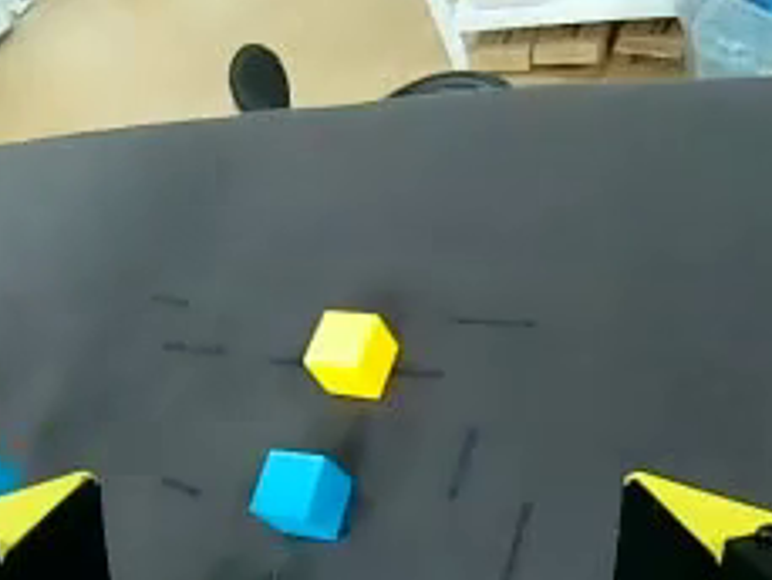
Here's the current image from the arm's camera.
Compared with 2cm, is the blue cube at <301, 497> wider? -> Yes.
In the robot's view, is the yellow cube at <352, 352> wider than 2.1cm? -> Yes.
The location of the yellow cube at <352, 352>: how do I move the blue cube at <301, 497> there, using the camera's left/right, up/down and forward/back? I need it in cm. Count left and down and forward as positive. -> [-1.9, -5.5, 4.5]
